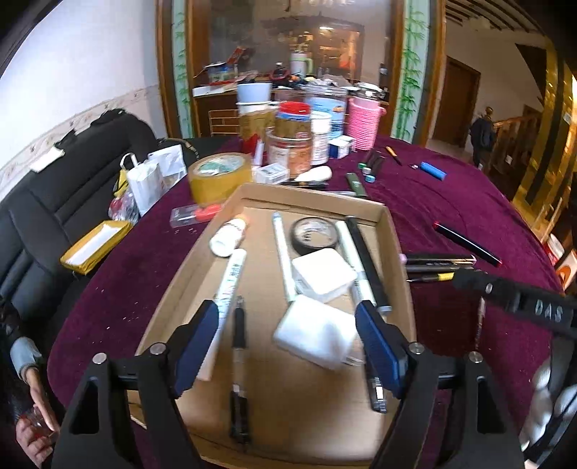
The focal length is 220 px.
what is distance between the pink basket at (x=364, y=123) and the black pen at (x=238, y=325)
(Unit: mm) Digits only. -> 529
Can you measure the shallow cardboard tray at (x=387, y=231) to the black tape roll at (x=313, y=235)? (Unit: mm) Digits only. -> 93
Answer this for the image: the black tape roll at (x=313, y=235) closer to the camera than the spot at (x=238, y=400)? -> no
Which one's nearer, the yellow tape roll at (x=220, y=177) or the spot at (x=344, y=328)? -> spot at (x=344, y=328)
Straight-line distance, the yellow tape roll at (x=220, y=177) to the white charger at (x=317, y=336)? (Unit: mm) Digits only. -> 250
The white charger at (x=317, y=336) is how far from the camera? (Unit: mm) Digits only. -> 158
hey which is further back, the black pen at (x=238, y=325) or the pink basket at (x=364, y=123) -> pink basket
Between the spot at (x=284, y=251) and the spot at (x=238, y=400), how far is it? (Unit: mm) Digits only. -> 163
